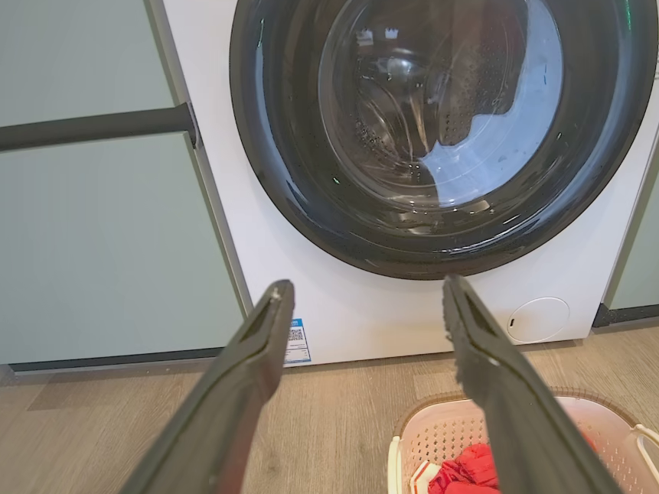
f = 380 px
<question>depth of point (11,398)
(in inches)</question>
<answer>32 inches</answer>
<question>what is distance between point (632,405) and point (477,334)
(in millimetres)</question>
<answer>712 millimetres</answer>
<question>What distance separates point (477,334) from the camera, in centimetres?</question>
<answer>8 centimetres</answer>
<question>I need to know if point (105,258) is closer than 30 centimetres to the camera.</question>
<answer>no</answer>
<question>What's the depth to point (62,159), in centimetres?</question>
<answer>51 centimetres</answer>
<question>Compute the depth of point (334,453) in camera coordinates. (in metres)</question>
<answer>0.59 metres</answer>
